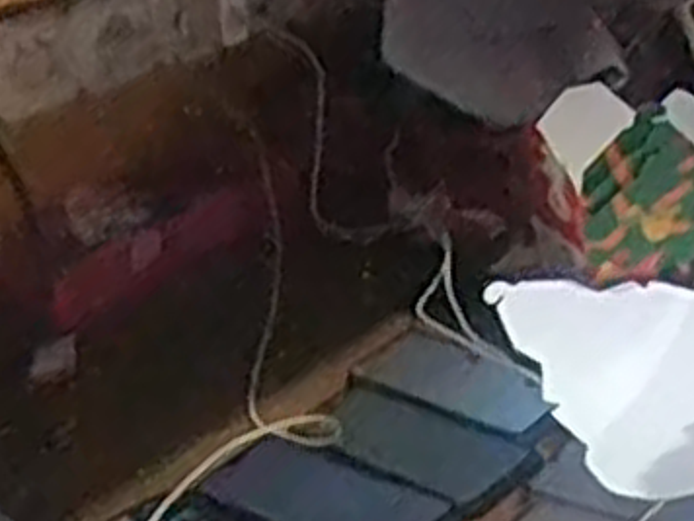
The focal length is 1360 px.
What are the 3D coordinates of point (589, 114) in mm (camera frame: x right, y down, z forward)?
(187, -113, 1045)

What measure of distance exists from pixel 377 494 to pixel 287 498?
0.053 meters

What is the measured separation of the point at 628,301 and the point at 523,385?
0.133 meters

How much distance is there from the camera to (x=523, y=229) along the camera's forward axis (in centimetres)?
103.5

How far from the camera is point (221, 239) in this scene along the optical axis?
1.032 metres

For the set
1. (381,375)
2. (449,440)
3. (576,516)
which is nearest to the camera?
(576,516)

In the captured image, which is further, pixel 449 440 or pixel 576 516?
pixel 449 440

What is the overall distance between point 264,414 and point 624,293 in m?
0.271

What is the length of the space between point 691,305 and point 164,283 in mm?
392

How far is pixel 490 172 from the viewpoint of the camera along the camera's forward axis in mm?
1045

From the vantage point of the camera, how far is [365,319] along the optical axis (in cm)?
98.4

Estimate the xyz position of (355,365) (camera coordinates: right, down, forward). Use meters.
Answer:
(0.006, 0.074, 0.955)

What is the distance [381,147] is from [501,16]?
0.213 m

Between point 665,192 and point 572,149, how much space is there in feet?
0.473

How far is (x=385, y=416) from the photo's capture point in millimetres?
876

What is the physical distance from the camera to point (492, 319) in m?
0.939

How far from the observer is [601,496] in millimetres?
767

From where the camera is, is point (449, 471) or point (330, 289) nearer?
point (449, 471)

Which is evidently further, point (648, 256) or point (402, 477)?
point (648, 256)

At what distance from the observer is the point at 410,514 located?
787 mm

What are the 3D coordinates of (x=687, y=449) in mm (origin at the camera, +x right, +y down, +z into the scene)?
(211, 117, 831)

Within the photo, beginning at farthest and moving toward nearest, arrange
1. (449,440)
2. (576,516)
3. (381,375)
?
1. (381,375)
2. (449,440)
3. (576,516)

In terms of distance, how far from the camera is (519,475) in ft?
2.599
